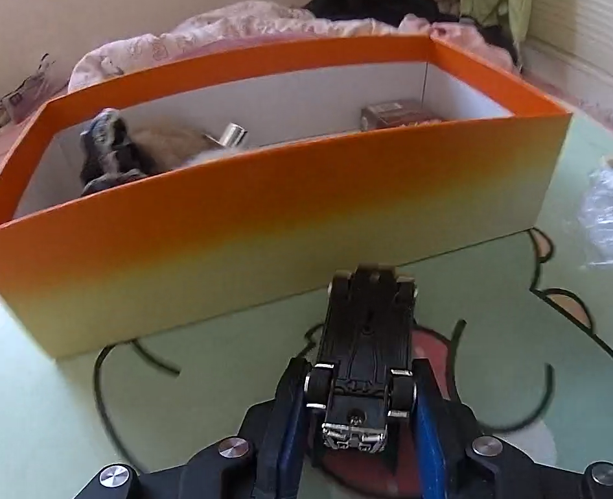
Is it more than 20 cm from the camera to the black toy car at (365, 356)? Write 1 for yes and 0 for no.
0

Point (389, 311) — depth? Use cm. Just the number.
12.6

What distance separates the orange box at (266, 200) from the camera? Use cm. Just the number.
12.6

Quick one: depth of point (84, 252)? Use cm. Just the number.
11.7

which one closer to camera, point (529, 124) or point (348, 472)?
point (348, 472)

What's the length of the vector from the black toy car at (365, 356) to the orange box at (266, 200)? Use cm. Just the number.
5.7

